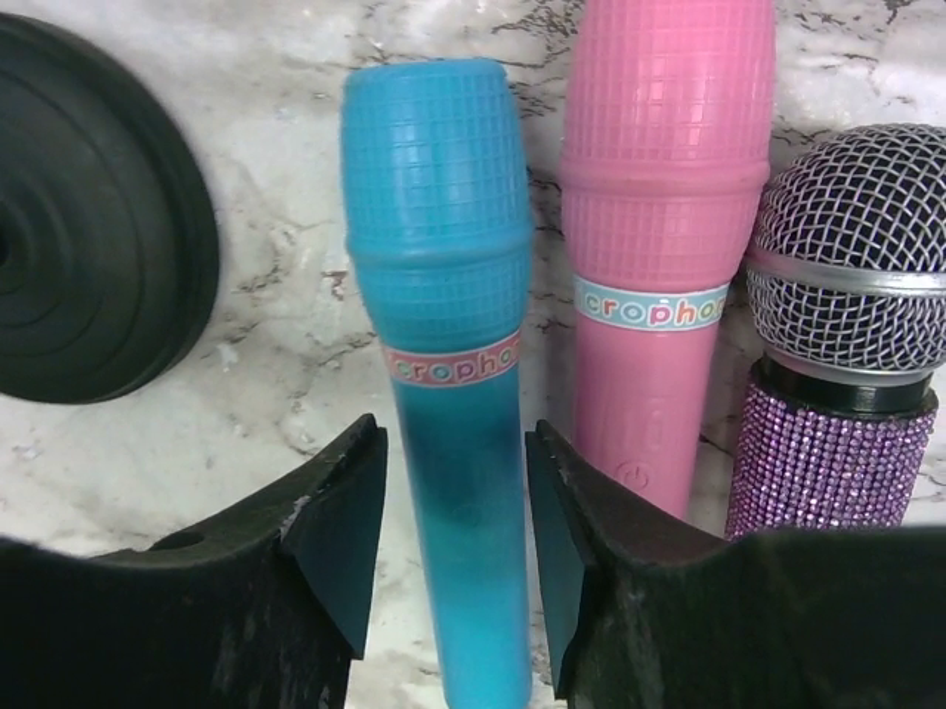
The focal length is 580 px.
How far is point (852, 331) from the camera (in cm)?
11.7
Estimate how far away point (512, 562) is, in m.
0.168
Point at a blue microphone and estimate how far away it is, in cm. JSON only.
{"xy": [445, 370], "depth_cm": 13.5}
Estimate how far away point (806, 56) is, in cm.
13.9
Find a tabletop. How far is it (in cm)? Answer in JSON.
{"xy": [266, 340], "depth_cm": 18.3}
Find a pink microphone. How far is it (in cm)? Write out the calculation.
Pixel: (665, 222)
Edge pixels: (568, 247), (739, 259)
Size in pixels = sqrt((739 - 568)**2 + (259 - 247)**2) = 171 px
True size ~ 3.7 cm
Depth = focal length * true size / size in pixels = 580 * 3.7 / 171 = 12.5 cm
